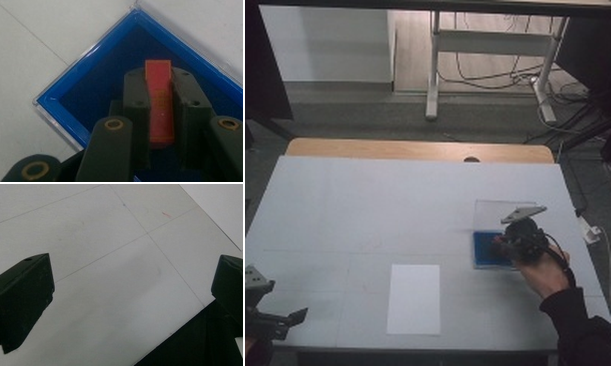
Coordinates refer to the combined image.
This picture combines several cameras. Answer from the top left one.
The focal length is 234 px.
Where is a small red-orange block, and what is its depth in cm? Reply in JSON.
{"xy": [158, 102], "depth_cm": 9.3}
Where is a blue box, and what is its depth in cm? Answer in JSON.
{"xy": [91, 75], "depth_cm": 13.2}
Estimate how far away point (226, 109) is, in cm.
13.0
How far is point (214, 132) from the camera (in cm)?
6.7
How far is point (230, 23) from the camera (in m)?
0.166
